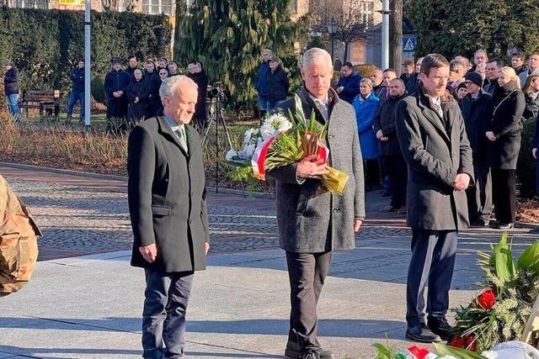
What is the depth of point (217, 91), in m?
17.52
